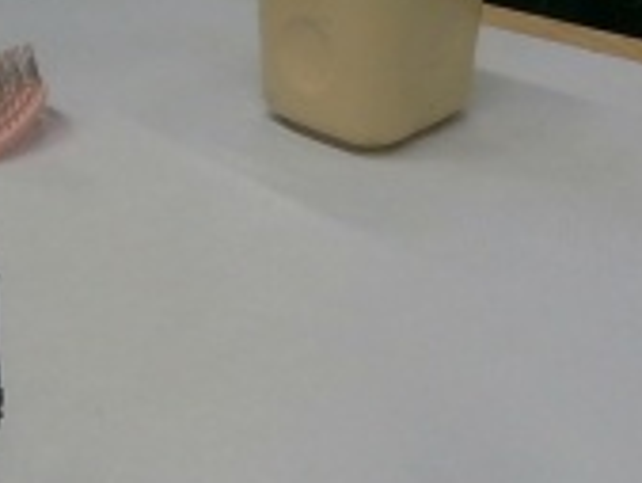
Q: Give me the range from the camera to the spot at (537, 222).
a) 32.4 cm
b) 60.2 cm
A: a
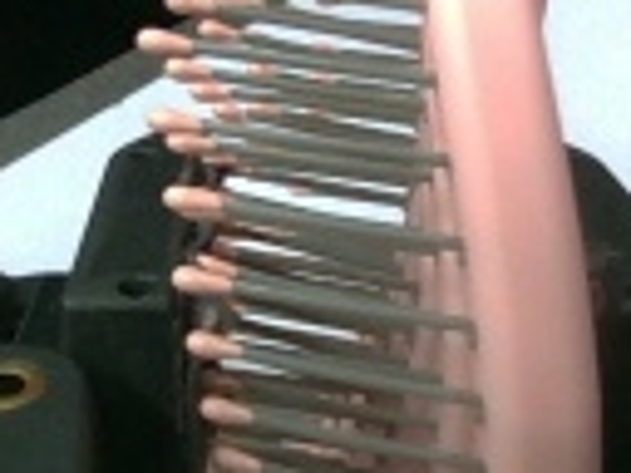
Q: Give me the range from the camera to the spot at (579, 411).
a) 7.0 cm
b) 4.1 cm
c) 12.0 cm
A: a
